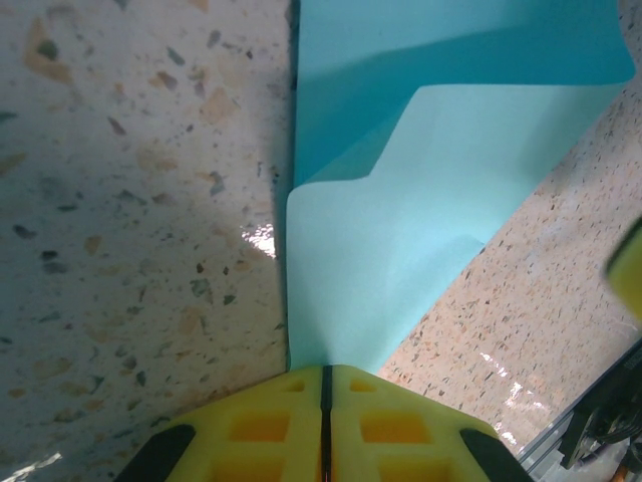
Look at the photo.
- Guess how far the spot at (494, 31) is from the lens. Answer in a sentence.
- The depth of the spot at (494, 31) is 8.1 centimetres.
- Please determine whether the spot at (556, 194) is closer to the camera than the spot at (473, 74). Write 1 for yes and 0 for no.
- 0
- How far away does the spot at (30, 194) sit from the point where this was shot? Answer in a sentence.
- The camera sees the spot at (30, 194) at a depth of 4.7 centimetres.
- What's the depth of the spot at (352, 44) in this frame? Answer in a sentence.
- The scene depth at the spot at (352, 44) is 6.3 centimetres.
